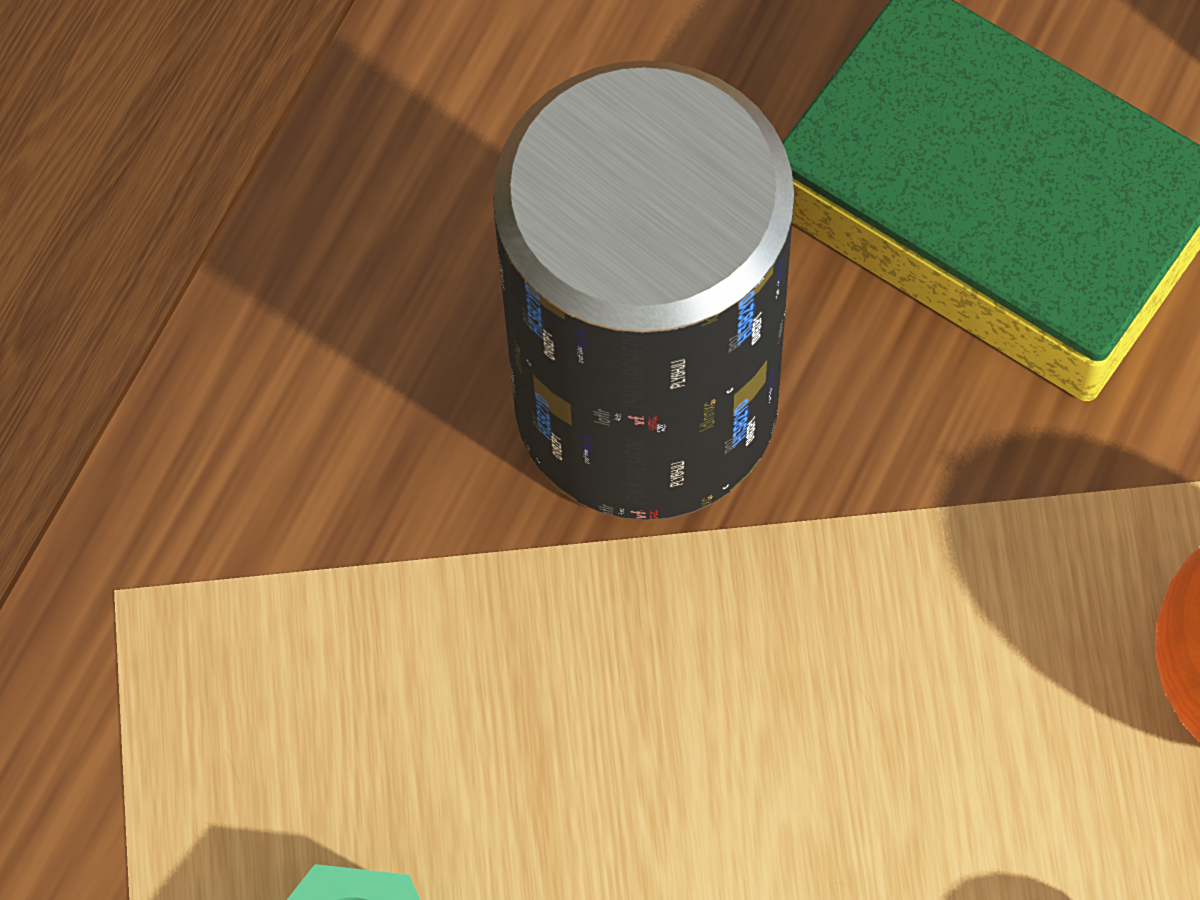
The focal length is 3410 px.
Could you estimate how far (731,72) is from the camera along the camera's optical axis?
2.930ft

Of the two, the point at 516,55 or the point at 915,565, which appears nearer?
the point at 915,565

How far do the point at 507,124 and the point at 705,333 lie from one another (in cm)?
16.3

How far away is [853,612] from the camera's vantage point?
2.741 ft

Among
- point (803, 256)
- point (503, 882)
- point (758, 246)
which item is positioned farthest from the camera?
point (803, 256)

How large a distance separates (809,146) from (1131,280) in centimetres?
8.6

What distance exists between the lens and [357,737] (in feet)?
2.709

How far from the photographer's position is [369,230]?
0.878 m

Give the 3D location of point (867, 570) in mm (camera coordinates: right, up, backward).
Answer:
(66, -30, -840)

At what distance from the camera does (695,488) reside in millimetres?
828

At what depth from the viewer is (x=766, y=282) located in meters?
0.746

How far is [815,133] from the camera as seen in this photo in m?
0.850

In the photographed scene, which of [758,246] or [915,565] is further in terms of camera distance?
[915,565]

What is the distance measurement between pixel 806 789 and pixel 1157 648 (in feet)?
0.296

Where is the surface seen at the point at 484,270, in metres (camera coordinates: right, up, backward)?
(-0.030, 0.046, -0.873)

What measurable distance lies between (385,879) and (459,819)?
33 mm

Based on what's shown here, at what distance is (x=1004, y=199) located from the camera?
84.2 centimetres

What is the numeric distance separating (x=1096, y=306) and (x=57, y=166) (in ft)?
3.730

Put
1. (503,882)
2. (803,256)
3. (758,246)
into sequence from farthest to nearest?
(803,256), (503,882), (758,246)

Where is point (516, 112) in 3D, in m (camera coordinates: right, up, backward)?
(-0.022, 0.088, -0.890)

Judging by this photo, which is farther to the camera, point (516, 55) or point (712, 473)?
point (516, 55)

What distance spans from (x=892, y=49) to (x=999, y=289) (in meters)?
0.071

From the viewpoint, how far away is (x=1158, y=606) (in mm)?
835
